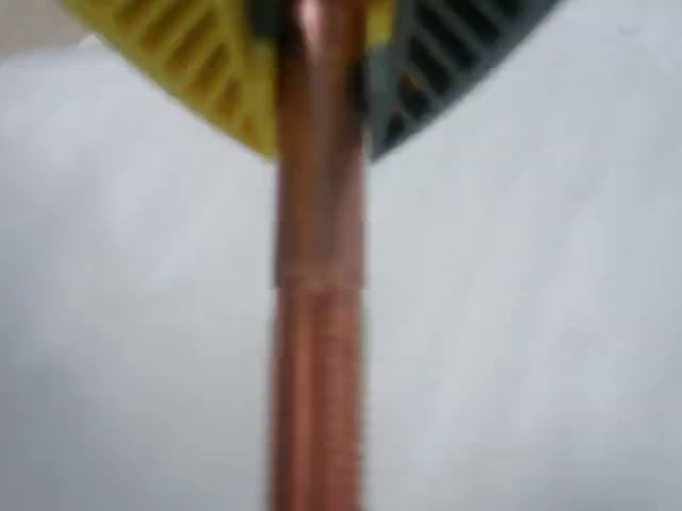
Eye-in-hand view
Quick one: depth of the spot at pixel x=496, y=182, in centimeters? ~20.4 cm
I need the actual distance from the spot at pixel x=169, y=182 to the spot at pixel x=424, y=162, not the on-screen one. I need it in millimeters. ~107 mm
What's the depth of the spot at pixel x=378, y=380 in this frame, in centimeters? ~24.6 cm
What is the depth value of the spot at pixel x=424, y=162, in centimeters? ~20.0 cm
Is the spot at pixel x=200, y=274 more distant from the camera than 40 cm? no
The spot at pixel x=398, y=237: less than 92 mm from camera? no
